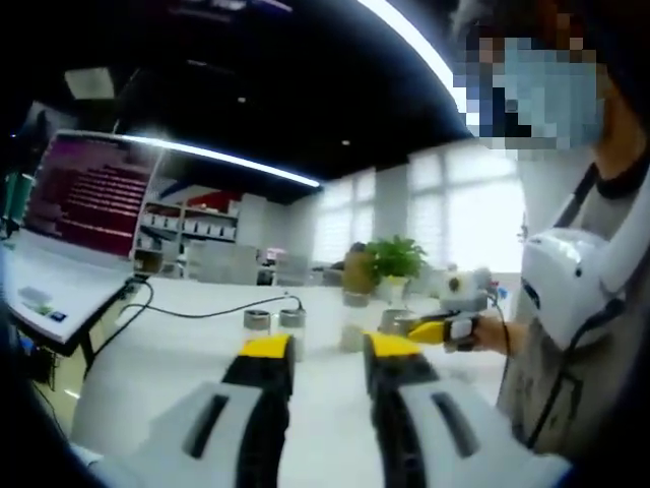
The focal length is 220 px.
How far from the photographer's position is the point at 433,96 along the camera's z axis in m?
1.890

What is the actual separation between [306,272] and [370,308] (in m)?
2.338

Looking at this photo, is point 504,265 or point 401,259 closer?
point 401,259

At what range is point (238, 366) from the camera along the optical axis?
72mm

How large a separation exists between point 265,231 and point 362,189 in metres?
2.854

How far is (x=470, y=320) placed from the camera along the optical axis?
224 millimetres

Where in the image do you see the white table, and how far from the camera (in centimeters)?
(183, 351), 26.2 centimeters

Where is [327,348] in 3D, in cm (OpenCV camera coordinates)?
(-0.4, 22.5, 40.7)

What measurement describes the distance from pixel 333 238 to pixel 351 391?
4.095 m

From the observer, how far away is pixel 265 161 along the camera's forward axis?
157.78 inches

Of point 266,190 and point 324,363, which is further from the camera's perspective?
point 266,190

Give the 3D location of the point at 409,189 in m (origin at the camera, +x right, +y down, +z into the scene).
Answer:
(1.236, -0.794, 3.026)

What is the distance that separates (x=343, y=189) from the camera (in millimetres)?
4274

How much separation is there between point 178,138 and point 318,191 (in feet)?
11.199

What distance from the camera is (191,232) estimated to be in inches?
166.23

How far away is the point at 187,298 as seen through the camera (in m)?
0.592

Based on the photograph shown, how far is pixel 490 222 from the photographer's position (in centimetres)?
200.3

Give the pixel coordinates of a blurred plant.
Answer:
(394, 257)

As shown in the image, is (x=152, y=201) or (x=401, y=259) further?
(x=152, y=201)

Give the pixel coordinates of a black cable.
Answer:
(193, 316)
